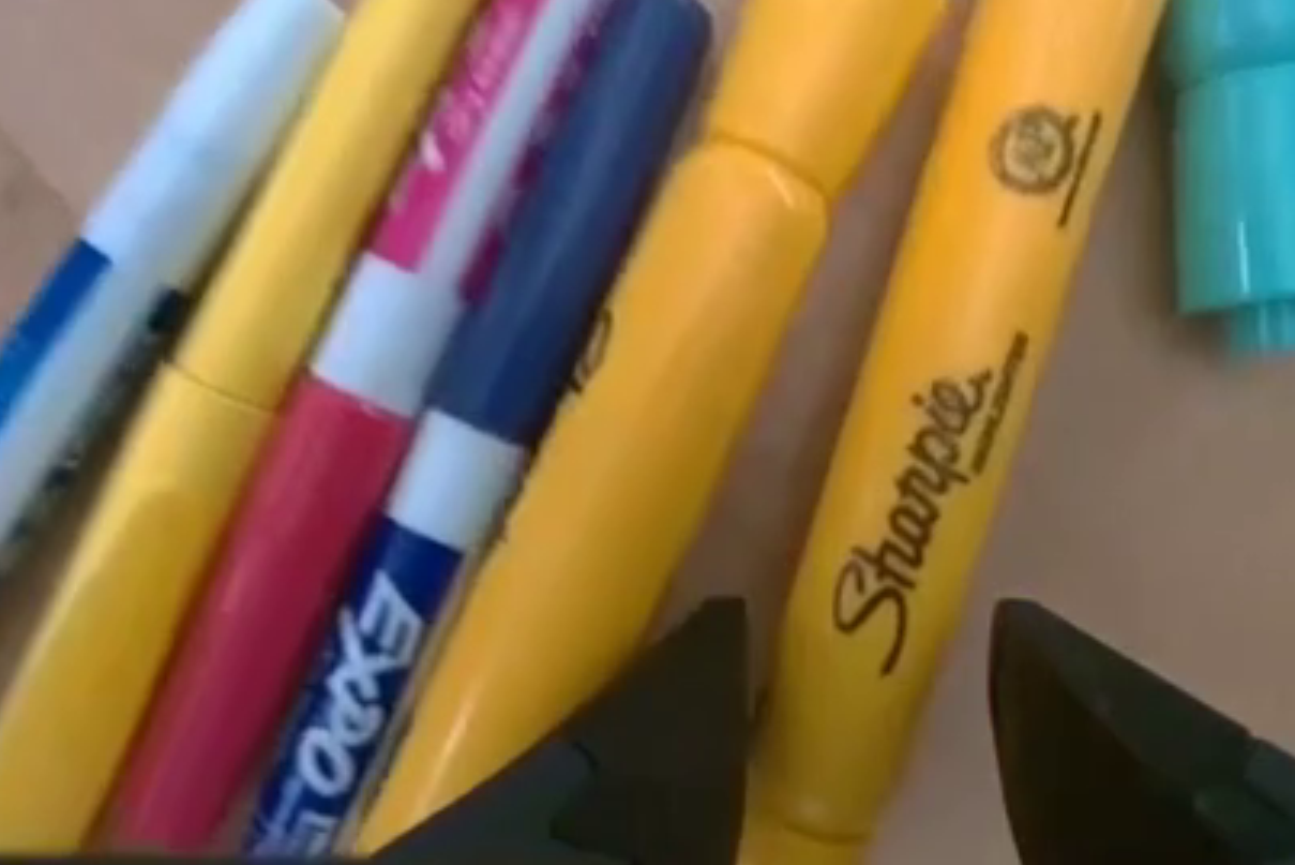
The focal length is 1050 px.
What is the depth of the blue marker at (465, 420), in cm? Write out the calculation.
Real size ≈ 1.0 cm
Endpoints: (428, 403), (527, 450)
Apparent size = sqrt((527 - 428)^2 + (450 - 403)^2) = 110 px
Depth = focal length * real size / apparent size = 1050 * 1.0 / 110 = 9.5 cm
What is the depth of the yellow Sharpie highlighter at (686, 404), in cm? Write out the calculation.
Real size ≈ 1.5 cm
Endpoints: (598, 363), (741, 430)
Apparent size = sqrt((741 - 598)^2 + (430 - 363)^2) = 158 px
Depth = focal length * real size / apparent size = 1050 * 1.5 / 158 = 10.0 cm
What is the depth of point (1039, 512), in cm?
12.2
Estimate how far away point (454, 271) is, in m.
0.10
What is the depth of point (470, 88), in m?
0.10
